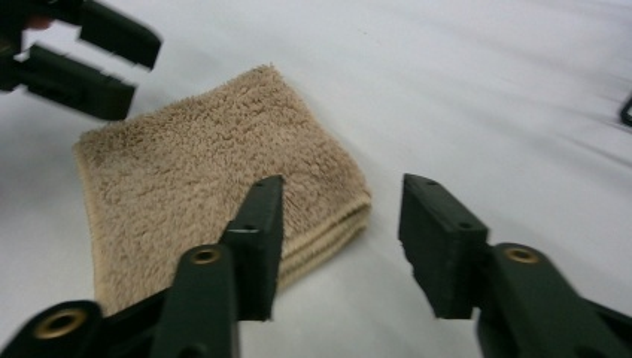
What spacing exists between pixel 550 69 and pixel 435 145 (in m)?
0.091

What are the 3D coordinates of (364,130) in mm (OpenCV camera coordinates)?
(28, -28, 187)

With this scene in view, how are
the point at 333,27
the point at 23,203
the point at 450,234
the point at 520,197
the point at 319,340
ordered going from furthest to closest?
the point at 333,27, the point at 23,203, the point at 520,197, the point at 319,340, the point at 450,234

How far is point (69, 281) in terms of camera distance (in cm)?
16.2

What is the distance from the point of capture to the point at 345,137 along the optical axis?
0.611 feet

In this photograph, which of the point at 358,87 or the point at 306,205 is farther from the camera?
the point at 358,87

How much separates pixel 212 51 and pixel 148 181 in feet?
0.445

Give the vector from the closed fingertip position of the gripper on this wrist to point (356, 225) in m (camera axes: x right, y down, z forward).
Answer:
(0.010, 0.015, 0.034)

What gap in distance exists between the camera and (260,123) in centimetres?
18.0

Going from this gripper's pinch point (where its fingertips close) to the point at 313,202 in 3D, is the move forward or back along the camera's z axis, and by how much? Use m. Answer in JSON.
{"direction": "forward", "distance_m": 0.035}

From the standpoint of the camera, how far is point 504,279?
61 millimetres

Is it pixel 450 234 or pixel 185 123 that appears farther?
pixel 185 123

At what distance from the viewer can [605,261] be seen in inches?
5.10

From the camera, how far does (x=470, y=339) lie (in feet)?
0.400

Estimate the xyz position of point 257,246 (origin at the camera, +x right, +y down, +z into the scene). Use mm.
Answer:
(-13, 15, 71)

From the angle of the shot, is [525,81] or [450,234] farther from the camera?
[525,81]

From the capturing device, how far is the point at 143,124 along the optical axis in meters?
0.190

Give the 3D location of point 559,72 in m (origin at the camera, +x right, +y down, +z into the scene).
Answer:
(0.144, -0.062, 0.189)

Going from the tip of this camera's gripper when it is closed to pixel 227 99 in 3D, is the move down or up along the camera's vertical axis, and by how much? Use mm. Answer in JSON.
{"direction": "up", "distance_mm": 54}

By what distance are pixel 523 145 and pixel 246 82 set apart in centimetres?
15.9

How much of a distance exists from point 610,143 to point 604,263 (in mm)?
65

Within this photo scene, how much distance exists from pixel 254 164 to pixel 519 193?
129 mm

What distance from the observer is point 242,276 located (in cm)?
7.3

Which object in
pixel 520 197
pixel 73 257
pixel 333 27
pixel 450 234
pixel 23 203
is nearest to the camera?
pixel 450 234

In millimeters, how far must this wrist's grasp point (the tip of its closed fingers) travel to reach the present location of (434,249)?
41

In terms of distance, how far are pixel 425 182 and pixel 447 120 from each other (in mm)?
104

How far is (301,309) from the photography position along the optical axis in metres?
0.138
